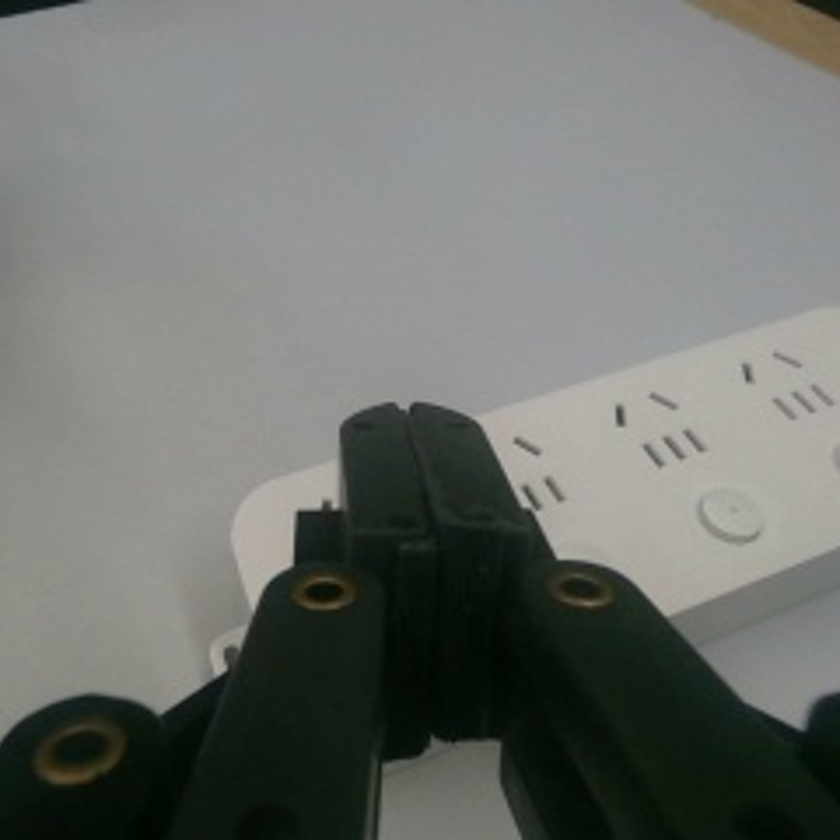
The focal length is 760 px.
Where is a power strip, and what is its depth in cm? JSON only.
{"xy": [750, 467], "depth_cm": 19.0}
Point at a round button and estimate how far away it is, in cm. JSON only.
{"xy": [733, 516], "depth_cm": 18.0}
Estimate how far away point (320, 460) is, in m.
0.23
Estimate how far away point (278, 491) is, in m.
0.19
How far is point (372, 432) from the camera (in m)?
0.10
